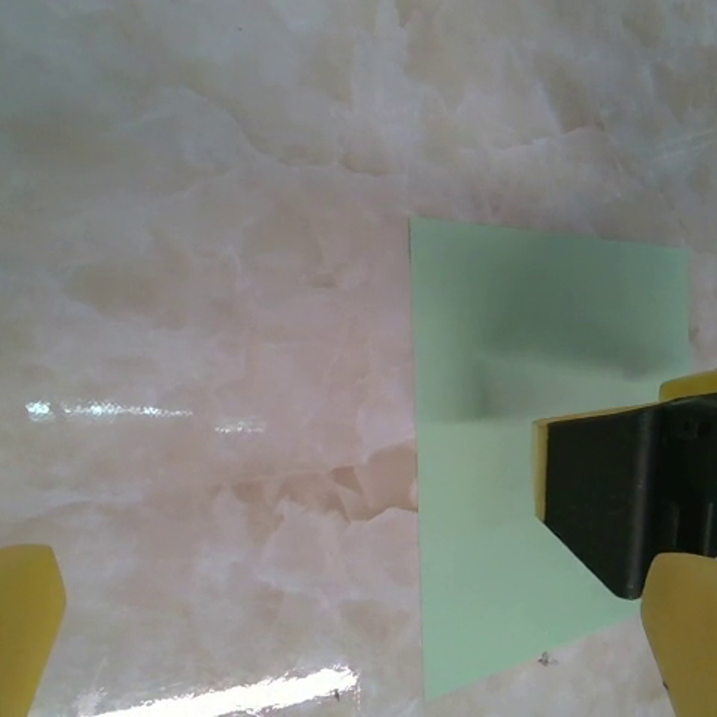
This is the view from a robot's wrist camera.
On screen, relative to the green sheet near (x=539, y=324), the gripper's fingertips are lower.
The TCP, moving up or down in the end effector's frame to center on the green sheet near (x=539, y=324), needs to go 3cm down.
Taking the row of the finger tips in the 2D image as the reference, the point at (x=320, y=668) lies below it.
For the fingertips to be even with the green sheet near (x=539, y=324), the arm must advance 18cm.
